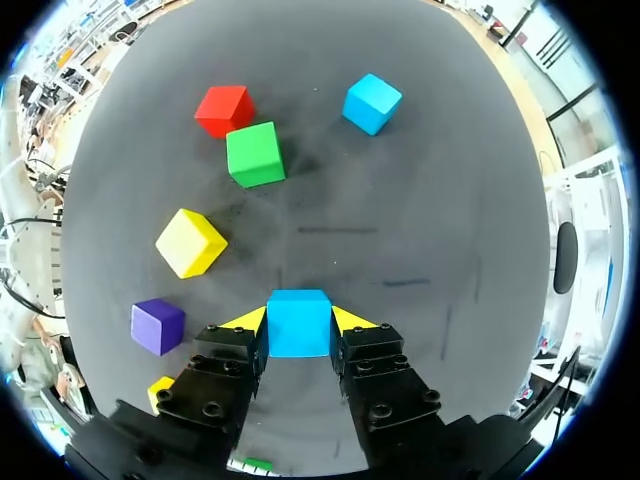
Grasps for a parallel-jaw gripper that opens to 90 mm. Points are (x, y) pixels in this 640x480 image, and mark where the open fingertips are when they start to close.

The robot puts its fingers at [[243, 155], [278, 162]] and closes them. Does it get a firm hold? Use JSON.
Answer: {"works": false, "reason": "too_narrow"}

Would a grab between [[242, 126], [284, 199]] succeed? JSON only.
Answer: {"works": false, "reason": "blocked"}

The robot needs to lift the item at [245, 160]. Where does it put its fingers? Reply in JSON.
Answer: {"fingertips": [[223, 171], [298, 152]]}

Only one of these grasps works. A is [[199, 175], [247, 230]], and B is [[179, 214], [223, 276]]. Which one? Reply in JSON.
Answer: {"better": "B", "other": "misses"}

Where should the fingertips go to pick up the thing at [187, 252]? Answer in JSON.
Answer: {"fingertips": [[162, 265], [239, 213]]}

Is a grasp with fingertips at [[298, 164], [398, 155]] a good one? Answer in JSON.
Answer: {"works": false, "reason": "misses"}

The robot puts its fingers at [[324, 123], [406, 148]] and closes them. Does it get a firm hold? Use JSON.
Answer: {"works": false, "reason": "slips"}

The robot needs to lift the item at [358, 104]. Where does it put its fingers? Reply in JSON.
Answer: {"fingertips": [[342, 92], [397, 131]]}

